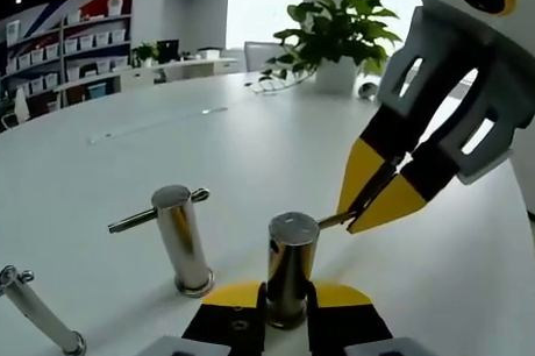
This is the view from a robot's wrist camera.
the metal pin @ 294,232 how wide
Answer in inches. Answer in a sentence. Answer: The metal pin @ 294,232 measures 0.7 in across.
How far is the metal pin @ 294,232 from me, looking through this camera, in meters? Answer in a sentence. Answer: The metal pin @ 294,232 lies at roughly 0.090 m from the camera.
